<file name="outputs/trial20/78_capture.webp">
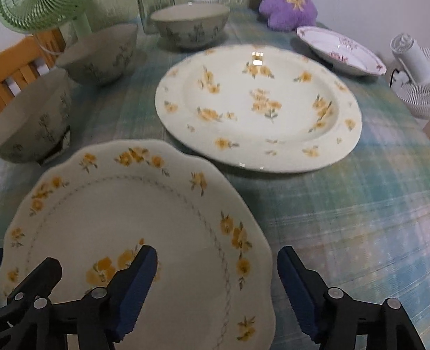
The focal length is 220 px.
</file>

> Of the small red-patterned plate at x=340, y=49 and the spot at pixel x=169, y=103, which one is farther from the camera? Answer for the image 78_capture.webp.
The small red-patterned plate at x=340, y=49.
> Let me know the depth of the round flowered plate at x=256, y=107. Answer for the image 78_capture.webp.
~21.7 cm.
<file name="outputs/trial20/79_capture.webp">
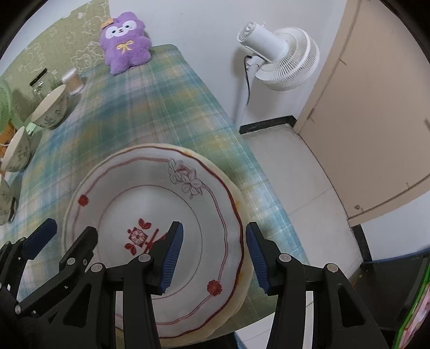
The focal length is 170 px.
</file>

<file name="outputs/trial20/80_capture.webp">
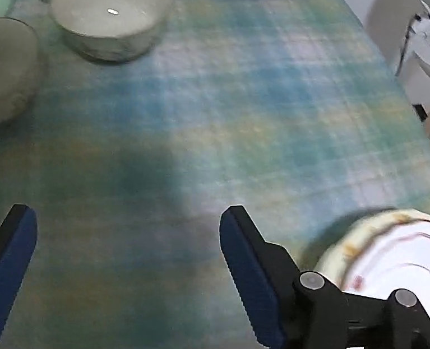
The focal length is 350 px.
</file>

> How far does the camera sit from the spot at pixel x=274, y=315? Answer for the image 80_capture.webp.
~8.0 cm.
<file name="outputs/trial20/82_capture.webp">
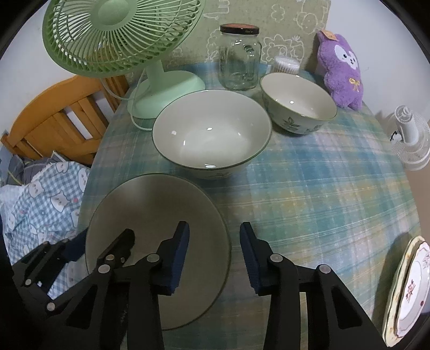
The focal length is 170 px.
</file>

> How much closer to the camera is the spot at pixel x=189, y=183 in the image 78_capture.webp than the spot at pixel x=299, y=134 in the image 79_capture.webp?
100.7 cm.
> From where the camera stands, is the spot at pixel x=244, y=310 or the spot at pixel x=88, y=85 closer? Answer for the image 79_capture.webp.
The spot at pixel x=244, y=310.
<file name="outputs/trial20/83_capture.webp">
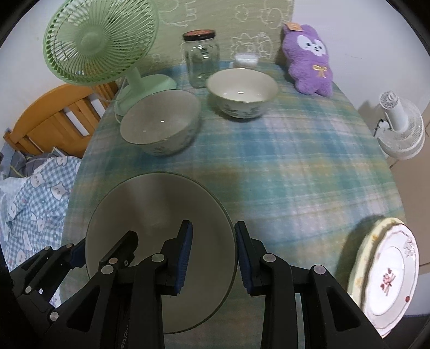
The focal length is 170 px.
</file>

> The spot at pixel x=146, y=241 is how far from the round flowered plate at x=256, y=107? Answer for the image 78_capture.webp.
~16.7 cm.
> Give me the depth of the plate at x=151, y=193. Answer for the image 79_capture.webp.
~15.8 cm.
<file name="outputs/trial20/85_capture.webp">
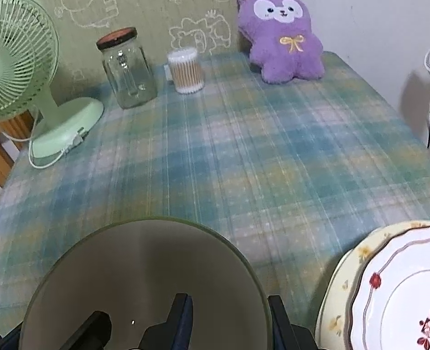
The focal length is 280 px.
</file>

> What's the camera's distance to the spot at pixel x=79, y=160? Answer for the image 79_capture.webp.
~21.0 cm.
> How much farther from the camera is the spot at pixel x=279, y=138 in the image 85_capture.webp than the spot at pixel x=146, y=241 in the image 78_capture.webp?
22.9 cm.
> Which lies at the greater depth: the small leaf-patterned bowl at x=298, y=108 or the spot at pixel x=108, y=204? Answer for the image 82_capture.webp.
The small leaf-patterned bowl at x=298, y=108.
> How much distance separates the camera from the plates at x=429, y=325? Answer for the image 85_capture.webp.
~15.3 cm.
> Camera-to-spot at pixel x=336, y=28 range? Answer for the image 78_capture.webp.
~47.6 cm.
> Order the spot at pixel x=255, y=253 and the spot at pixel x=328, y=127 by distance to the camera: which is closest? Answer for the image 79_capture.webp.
The spot at pixel x=255, y=253.
